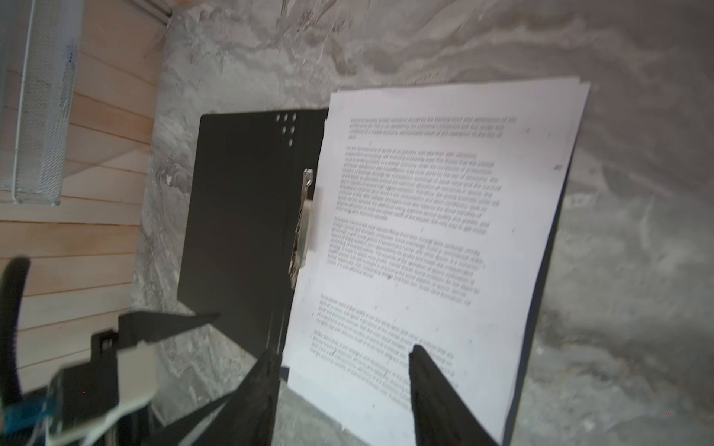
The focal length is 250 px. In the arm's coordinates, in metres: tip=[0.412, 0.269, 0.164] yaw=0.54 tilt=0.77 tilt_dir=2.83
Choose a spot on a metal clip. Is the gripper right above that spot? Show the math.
Metal clip: pixel (306, 203)
Where the gripper would land: (428, 292)
Gap right in the image: about -0.131 m
Gap up in the image: about 0.082 m
Image right, in the arm's axes = (cos(yaw), sin(yaw)) = (cos(0.54), sin(0.54)) = (0.858, 0.514)
Image up, in the arm's axes = (-sin(yaw), cos(yaw)) = (-0.514, 0.858)
Move = gap right * image right + gap up * image up = -0.131 * (0.858, 0.514) + 0.082 * (-0.514, 0.858) = (-0.155, 0.003) m
New position = tip + move = (0.412, 0.269) + (-0.155, 0.003) = (0.257, 0.272) m
Distance to move = sqrt((-0.155)^2 + 0.003^2) = 0.155 m
Lined up (within 0.02 m)? 0.155 >= 0.02, so no
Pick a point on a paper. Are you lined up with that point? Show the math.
Paper: pixel (442, 168)
Where the gripper would land: (428, 292)
Gap right in the image: about 0.016 m
Gap up in the image: about 0.101 m
Image right, in the arm's axes = (cos(yaw), sin(yaw)) = (cos(0.54), sin(0.54)) = (0.858, 0.514)
Image up, in the arm's axes = (-sin(yaw), cos(yaw)) = (-0.514, 0.858)
Move = gap right * image right + gap up * image up = 0.016 * (0.858, 0.514) + 0.101 * (-0.514, 0.858) = (-0.038, 0.095) m
New position = tip + move = (0.412, 0.269) + (-0.038, 0.095) = (0.374, 0.364) m
Distance to move = sqrt((-0.038)^2 + 0.095^2) = 0.102 m
Lined up (within 0.02 m)? 0.102 >= 0.02, so no
